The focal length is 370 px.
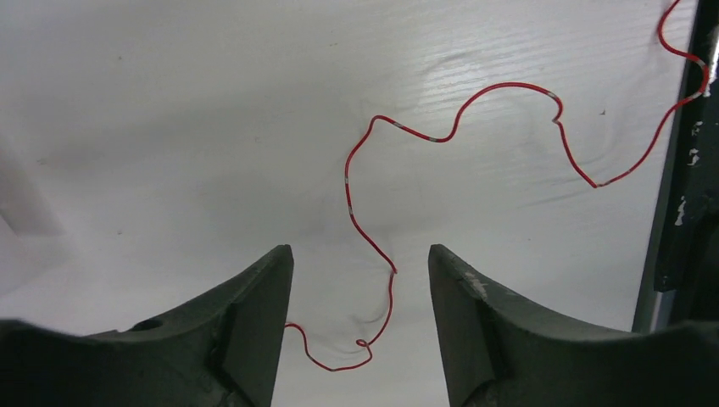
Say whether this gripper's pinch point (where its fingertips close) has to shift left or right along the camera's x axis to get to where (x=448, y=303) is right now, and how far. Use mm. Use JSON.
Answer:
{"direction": "right", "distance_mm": 28}

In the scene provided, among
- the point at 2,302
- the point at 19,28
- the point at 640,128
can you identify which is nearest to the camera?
the point at 19,28

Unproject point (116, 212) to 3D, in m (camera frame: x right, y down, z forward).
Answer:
(-0.120, 0.004, 0.175)

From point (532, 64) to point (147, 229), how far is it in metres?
0.194

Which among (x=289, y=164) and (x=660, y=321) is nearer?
(x=289, y=164)

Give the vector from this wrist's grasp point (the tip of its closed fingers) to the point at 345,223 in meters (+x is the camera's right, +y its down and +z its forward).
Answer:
(-0.008, -0.009, 0.035)

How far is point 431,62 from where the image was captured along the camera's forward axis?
0.493 feet

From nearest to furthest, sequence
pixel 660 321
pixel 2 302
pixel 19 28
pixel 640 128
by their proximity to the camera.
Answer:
pixel 19 28
pixel 640 128
pixel 2 302
pixel 660 321

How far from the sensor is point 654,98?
0.162 metres

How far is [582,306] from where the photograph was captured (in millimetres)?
221

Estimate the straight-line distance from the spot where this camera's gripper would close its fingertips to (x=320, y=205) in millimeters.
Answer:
40

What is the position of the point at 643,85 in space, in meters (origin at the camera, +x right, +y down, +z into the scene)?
(0.123, -0.053, 0.159)

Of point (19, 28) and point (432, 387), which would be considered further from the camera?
point (432, 387)

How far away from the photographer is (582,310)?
22.3cm

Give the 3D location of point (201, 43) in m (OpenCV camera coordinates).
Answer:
(-0.064, -0.063, 0.143)

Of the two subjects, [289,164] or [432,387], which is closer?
[289,164]

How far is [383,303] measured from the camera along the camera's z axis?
0.211 meters

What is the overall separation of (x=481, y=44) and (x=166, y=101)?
0.433ft

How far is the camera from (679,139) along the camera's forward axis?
172 mm

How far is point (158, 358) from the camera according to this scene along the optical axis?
51 millimetres

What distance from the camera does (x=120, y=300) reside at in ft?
0.657

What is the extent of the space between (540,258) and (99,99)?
8.88 inches

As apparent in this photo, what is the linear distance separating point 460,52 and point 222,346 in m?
0.136

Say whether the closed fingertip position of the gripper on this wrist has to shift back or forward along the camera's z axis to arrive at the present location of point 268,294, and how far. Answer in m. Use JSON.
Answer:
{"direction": "back", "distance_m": 0.042}

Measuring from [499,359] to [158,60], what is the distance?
0.158m

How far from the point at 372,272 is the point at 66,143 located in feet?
0.507

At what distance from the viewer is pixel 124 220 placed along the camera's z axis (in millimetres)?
177
